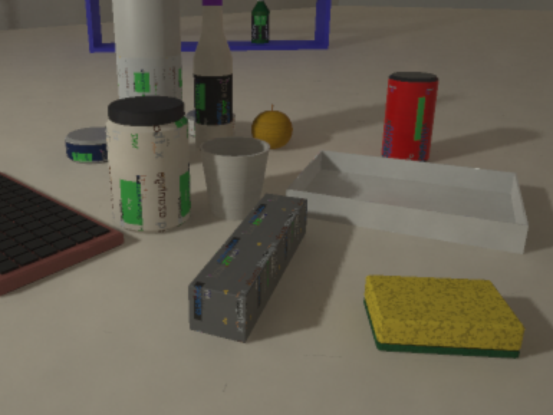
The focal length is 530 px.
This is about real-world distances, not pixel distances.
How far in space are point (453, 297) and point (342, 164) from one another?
0.34 meters

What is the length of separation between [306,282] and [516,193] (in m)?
0.29

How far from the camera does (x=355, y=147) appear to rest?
84.6 centimetres

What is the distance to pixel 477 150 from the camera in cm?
84.7

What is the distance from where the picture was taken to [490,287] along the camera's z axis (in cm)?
43.0

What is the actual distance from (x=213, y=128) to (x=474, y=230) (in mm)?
407

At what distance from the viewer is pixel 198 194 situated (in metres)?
0.65

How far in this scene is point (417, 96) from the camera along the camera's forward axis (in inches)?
28.76

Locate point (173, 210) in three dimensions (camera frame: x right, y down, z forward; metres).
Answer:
(-0.107, 0.003, 0.542)

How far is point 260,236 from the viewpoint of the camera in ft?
1.52

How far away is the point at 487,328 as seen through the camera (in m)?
0.39

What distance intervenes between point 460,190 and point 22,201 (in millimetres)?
519

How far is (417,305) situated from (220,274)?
14.3 cm

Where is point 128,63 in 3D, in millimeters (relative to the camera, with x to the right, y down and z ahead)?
(-191, -186, 660)

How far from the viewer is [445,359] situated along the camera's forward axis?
1.285 feet

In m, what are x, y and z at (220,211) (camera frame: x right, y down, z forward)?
(-0.062, 0.005, 0.581)

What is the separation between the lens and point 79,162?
2.424 feet
